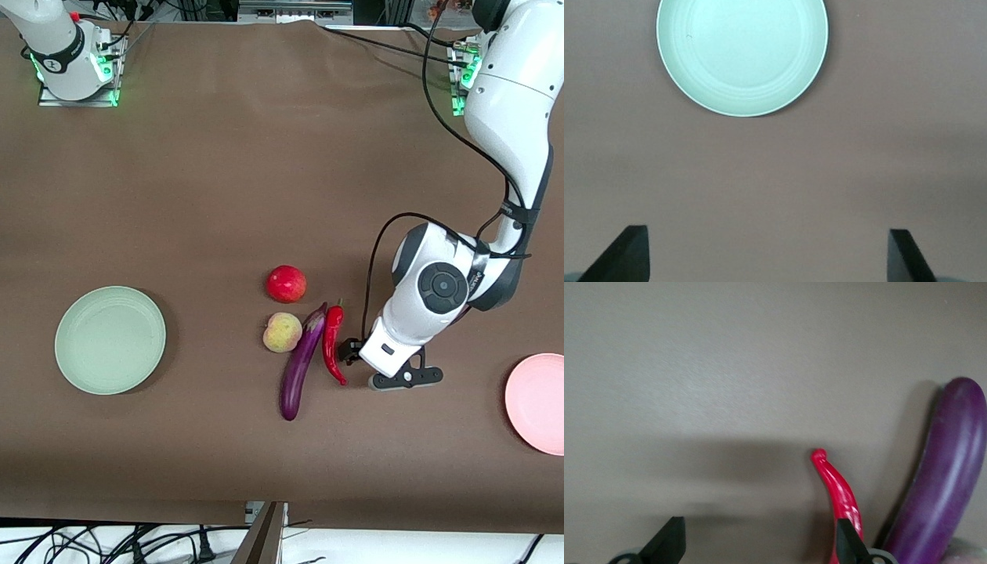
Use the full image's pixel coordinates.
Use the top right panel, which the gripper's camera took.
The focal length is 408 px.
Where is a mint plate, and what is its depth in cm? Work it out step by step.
Location: (741, 30)
Edge pixels: (656, 30), (828, 30)
Apparent span = 828 - 656 = 172 px
True span ≈ 22.7 cm
Distance from the camera = focal length × true span / apparent span = 408 × 22.7 / 172 = 53.8 cm
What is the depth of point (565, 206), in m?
0.593
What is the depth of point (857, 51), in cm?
55.0
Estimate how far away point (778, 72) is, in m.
0.552
